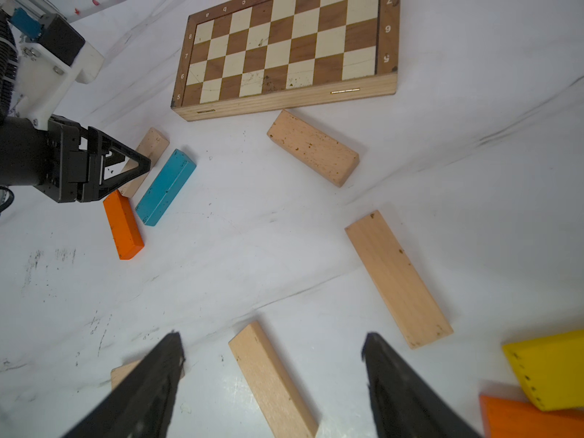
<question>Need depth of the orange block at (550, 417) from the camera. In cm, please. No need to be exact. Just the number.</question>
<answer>15</answer>
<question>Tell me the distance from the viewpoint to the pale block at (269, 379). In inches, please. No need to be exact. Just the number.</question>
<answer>8</answer>
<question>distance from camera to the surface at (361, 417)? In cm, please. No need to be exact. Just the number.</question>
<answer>19</answer>
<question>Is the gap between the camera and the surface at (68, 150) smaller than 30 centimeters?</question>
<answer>yes</answer>
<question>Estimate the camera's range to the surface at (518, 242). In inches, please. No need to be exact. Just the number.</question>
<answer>7</answer>
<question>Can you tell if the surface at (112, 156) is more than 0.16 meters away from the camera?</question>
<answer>yes</answer>
